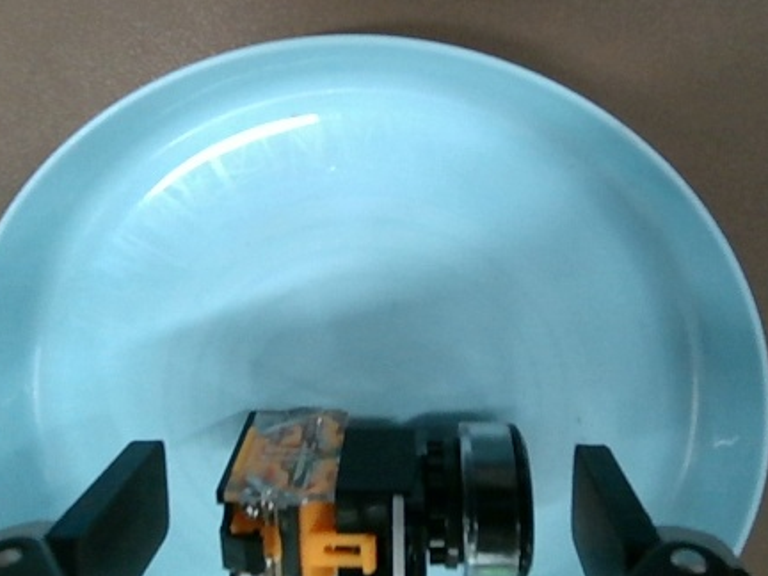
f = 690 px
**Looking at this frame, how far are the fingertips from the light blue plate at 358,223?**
0.062 m

